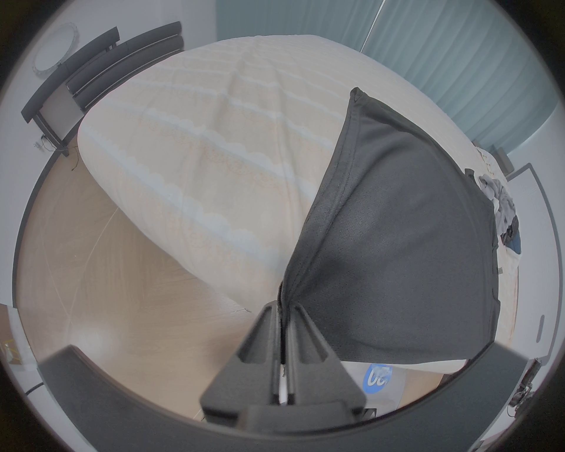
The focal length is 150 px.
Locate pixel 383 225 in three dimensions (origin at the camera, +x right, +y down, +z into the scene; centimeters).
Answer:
(10.5, 0.0, 14.0)

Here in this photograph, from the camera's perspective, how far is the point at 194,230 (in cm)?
11.9

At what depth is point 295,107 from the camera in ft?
0.599

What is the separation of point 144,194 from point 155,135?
0.264 feet

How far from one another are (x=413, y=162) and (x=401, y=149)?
0.026 meters

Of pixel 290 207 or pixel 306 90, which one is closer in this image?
pixel 290 207

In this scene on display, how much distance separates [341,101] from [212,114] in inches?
8.55

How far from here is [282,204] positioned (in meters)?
0.134

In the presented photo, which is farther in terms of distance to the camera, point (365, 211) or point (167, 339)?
point (167, 339)

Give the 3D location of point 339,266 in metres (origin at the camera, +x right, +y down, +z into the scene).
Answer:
(0.051, 0.035, 0.126)

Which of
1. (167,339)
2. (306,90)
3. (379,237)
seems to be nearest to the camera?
(379,237)

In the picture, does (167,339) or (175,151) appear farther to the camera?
(167,339)

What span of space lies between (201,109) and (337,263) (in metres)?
0.240

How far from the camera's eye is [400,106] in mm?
273

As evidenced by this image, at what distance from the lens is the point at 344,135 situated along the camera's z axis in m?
0.166

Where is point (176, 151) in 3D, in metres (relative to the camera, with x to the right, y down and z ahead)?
(-0.111, -0.079, 0.133)

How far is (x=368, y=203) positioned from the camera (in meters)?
0.143

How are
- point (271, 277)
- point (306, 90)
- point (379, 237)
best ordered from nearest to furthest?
point (271, 277)
point (379, 237)
point (306, 90)

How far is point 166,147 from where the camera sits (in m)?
0.132

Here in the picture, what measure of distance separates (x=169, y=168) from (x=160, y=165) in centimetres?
1.4

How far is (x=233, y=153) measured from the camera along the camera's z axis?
0.142 metres

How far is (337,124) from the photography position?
0.186 m

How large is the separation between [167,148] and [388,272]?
26.8cm
